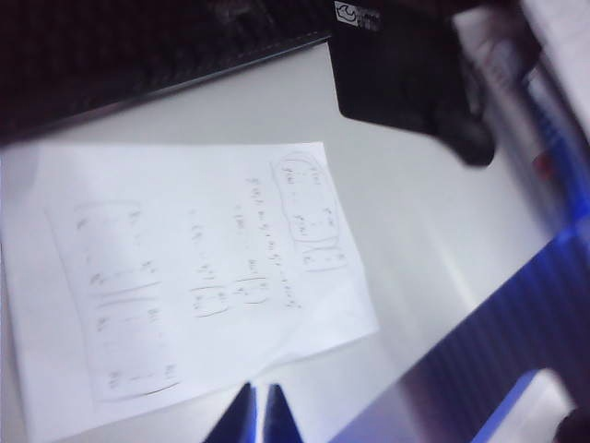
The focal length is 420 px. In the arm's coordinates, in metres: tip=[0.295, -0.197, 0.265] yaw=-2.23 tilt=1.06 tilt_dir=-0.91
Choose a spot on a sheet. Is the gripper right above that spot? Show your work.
Sheet: at (183, 268)
Where the gripper would land: (140, 427)
Offset right in the image ≈ 0.010 m
Offset up in the image ≈ 0.116 m
Image right, in the arm's axes = (cos(yaw), sin(yaw)) = (cos(-2.23), sin(-2.23)) = (-0.612, -0.790)
Image up, in the arm's axes = (-sin(yaw), cos(yaw)) = (0.790, -0.612)
Move = offset right × image right + offset up × image up = 0.010 × (-0.612, -0.790) + 0.116 × (0.790, -0.612) = (0.086, -0.079) m
Goal = tip + move = (0.295, -0.197) + (0.086, -0.079) = (0.381, -0.276) m
Distance to move = √(0.086² + (-0.079)²) = 0.117 m
Lined up (within 0.02 m)? 0.117 ≥ 0.02, so no
